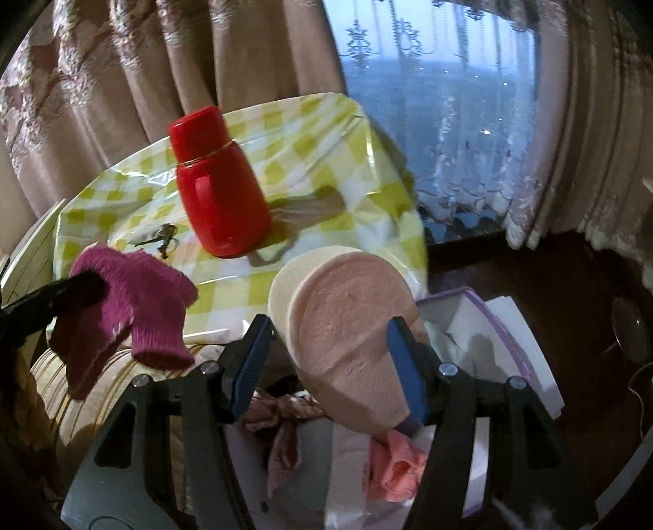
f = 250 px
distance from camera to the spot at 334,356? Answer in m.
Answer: Somewhere near 0.110 m.
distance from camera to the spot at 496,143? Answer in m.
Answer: Somewhere near 0.856 m.
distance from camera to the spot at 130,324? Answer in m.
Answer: Somewhere near 0.096 m.
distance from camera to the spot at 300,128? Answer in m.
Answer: Somewhere near 0.579 m.
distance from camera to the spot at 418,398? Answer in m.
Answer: Somewhere near 0.065 m.
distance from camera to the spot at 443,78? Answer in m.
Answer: Somewhere near 0.655 m.
